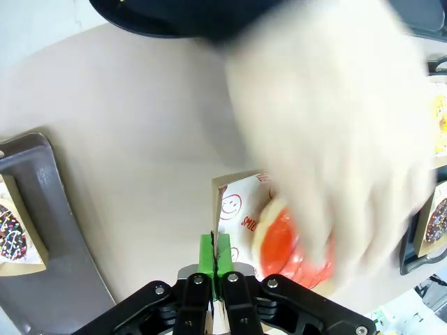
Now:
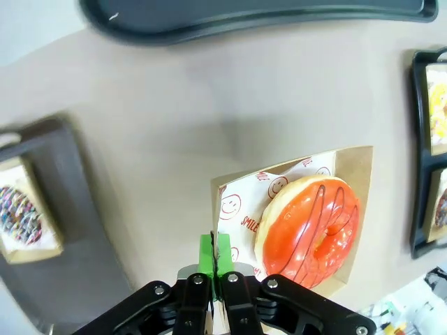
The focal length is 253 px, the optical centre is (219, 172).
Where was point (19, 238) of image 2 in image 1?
[6, 252]
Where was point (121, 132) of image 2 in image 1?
[102, 149]
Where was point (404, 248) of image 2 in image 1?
[393, 262]
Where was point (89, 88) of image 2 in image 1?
[68, 103]
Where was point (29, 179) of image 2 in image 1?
[13, 195]
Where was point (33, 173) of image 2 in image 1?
[17, 189]
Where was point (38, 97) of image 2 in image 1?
[20, 111]
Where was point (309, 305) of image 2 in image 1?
on the gripper
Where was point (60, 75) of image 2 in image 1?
[40, 89]
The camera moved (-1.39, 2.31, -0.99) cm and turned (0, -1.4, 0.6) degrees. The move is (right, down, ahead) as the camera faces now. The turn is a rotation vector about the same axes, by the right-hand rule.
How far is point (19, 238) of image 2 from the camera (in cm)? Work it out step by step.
Same point in image 1: (6, 252)
Lens distortion: too large to triangulate
Depth ≈ 28.4 cm
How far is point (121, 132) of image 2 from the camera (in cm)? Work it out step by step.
Same point in image 1: (102, 149)
Lens distortion: too large to triangulate
Depth ≈ 29.7 cm
